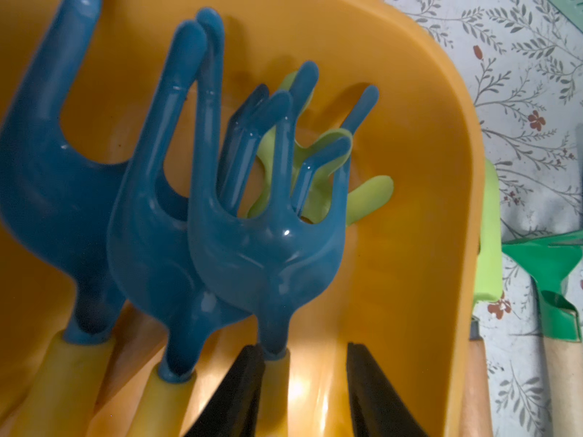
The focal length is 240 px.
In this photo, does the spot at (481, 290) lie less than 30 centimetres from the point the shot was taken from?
yes
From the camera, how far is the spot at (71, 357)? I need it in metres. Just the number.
0.090
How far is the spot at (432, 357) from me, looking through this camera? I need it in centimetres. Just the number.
8.9
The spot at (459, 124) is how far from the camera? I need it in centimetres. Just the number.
8.7
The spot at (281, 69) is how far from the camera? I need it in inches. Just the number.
4.1
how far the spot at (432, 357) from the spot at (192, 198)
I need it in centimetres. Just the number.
10.3
